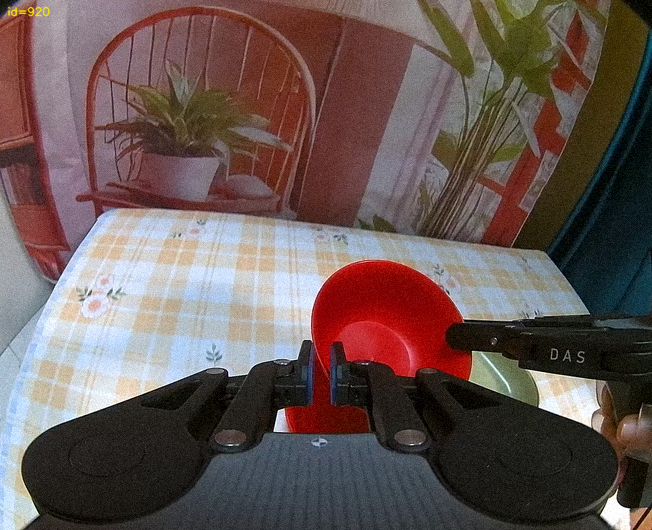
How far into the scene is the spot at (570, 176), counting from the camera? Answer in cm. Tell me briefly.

Roughly 53.7 cm from the viewpoint.

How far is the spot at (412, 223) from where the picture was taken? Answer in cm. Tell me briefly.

Maybe 59.5 cm.

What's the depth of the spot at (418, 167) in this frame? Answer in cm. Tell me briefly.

The camera is 50.5 cm from the spot at (418, 167).

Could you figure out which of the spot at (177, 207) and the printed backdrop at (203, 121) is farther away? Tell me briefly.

The spot at (177, 207) is deeper.

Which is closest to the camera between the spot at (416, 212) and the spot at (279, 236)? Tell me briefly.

It looks like the spot at (279, 236) is nearer.

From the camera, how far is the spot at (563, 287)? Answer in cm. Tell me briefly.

It's roughly 52.0 cm from the lens.

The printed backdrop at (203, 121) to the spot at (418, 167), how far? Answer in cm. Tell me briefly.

Around 37.6 cm.

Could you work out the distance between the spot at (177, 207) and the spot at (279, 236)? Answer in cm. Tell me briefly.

Somewhere around 23.2 cm.

